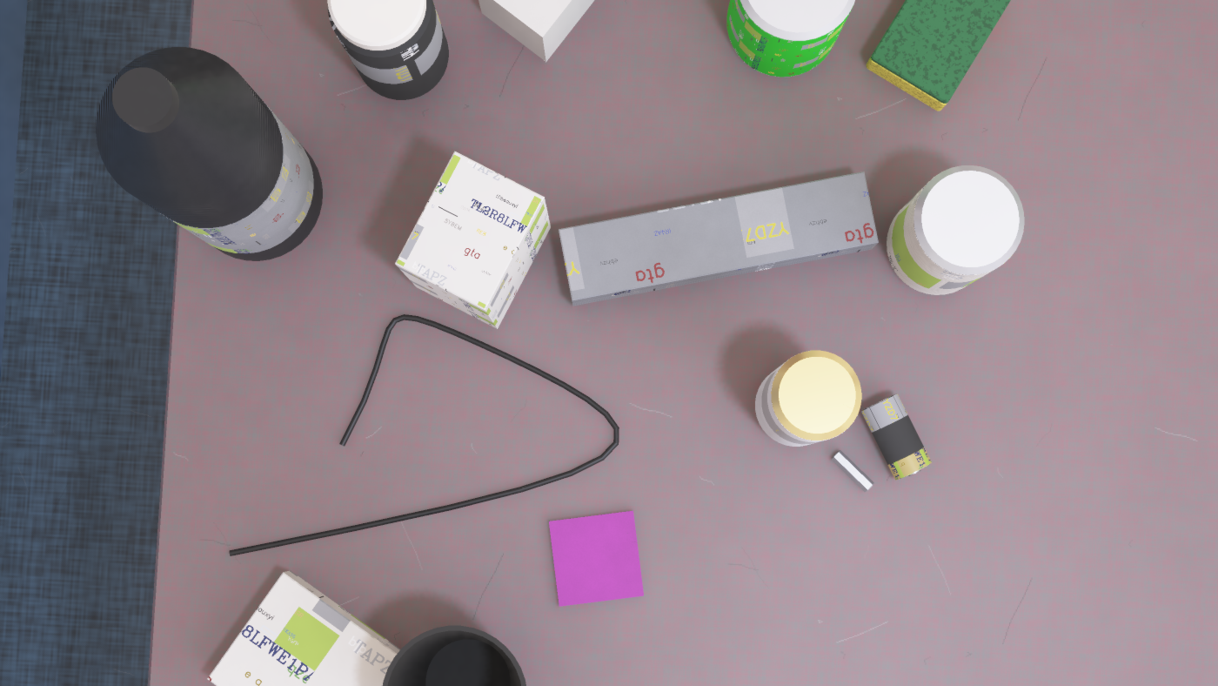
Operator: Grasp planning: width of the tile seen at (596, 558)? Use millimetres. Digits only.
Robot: 54
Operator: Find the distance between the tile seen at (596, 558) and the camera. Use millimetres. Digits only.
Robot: 1248
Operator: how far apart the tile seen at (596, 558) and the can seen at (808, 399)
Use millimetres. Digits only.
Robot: 204
